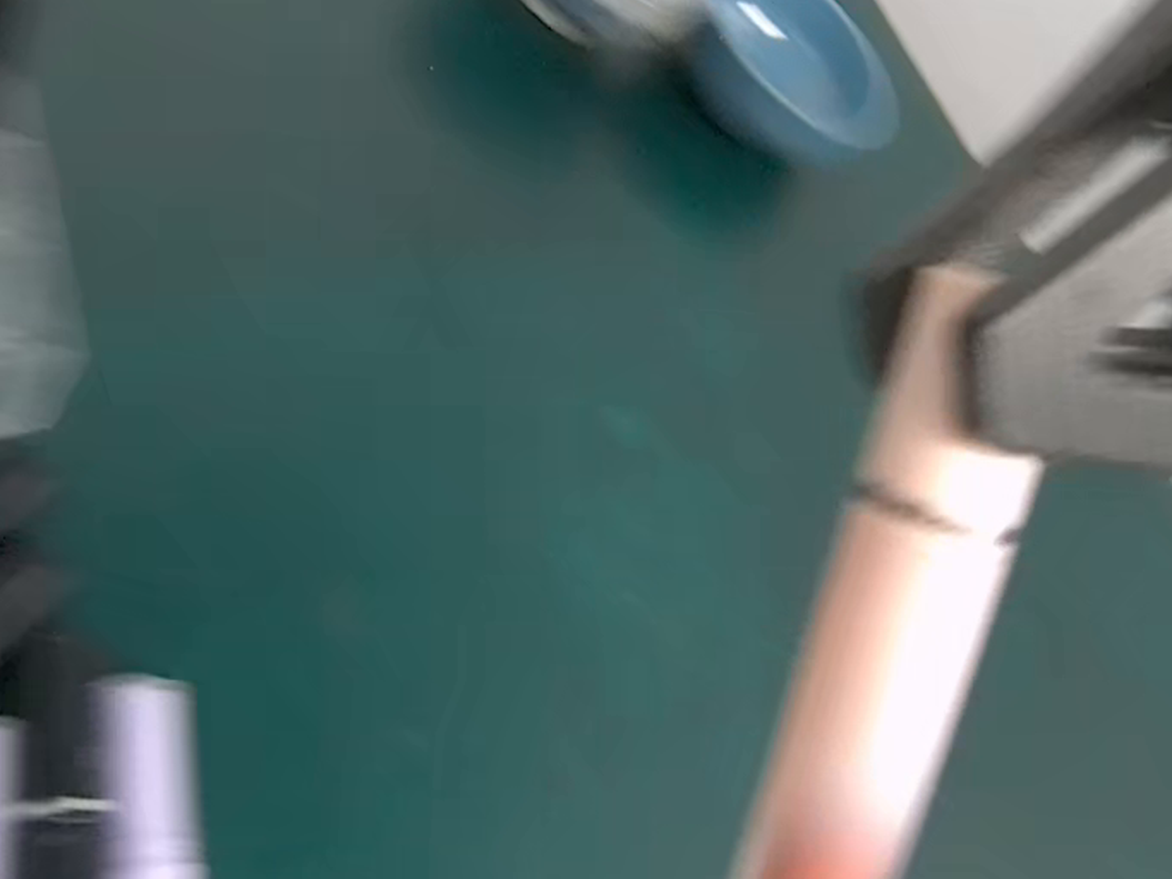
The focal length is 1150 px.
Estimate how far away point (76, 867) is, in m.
0.25
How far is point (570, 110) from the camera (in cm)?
50.5
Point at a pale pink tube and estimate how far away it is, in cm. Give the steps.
Pixel: (922, 558)
Opposite edges: (808, 632), (970, 682)
Size in pixels = sqrt((970 - 808)^2 + (682 - 632)^2) = 170 px
Actual size ≈ 2.0 cm
Distance from the camera = focal length * actual size / size in pixels = 1150 * 2.0 / 170 = 13.5 cm
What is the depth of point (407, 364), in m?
0.38
